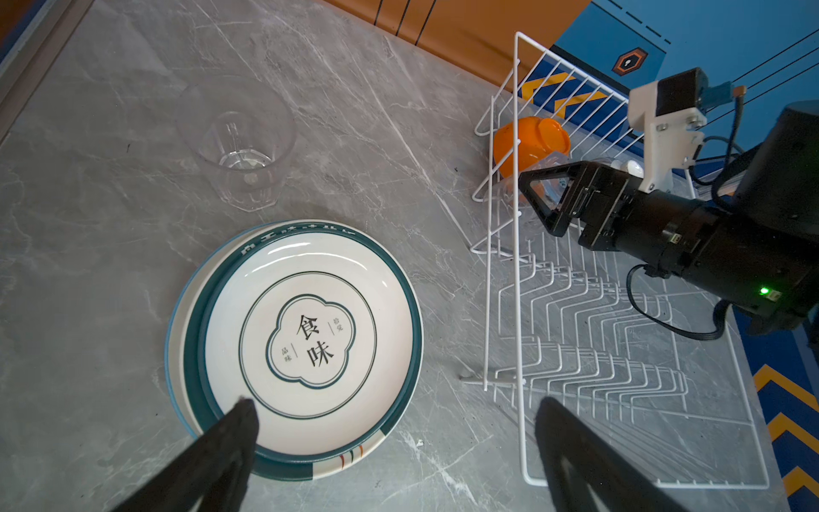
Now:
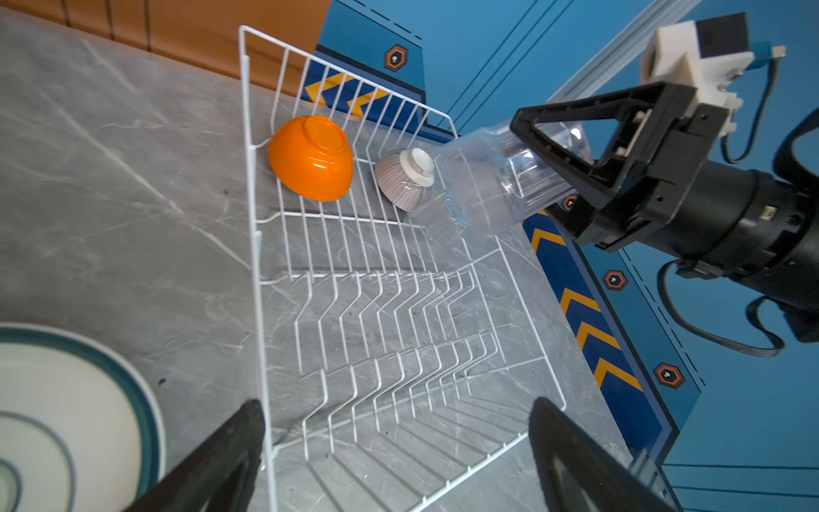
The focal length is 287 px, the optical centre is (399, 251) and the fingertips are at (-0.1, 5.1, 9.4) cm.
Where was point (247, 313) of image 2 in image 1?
[460, 271]
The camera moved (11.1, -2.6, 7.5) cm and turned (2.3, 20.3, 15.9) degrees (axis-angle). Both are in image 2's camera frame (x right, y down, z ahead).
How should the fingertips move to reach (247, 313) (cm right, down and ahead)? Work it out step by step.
Same point in image 1: (460, 271)
Lens distortion: small
With the camera's turn undone = (460, 271) rotated by (-2.3, -20.3, -15.9) degrees = (363, 279)
Shift in x = 363 - 247 = 116 px
Pixels from centre = 363 - 399 = -36 px
Depth = (focal length × move right - pixels from centre × move ahead) / shift = (287 × 11.1 - (-36) × 7.5) / 116 = (3185.7 - (-270)) / 116 = 3455.7 / 116 = 29.8 cm
Right of the camera ≈ -15.7 cm
Down from the camera ≈ 6.1 cm
From the fingertips = (right, down, depth) - fingertips = (-15.7, 6.1, 29.8) - (-0.1, 5.1, 9.4) = (-15.6, 1.0, 20.4) cm
Between the fingers? no
